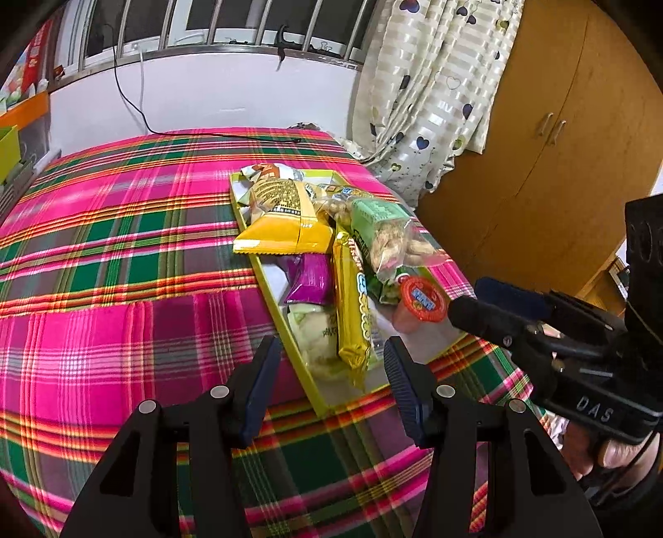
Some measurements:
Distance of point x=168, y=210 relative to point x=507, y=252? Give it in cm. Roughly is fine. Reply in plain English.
In the real scene, point x=507, y=252 and point x=168, y=210 are separated by 100 centimetres, point to point.
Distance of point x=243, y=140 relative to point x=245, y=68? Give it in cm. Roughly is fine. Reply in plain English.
In the real scene, point x=245, y=68 and point x=243, y=140 are separated by 32 centimetres, point to point.
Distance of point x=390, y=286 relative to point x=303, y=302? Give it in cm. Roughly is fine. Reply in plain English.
In the real scene, point x=303, y=302 and point x=390, y=286 are separated by 8 centimetres, point to point.
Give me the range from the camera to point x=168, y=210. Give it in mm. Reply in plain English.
Point x=168, y=210 appears at a camera distance of 261 millimetres.
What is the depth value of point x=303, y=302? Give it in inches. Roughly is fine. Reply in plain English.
The z-distance from the camera to point x=303, y=302 is 8 inches.
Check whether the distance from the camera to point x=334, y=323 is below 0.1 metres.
Nope
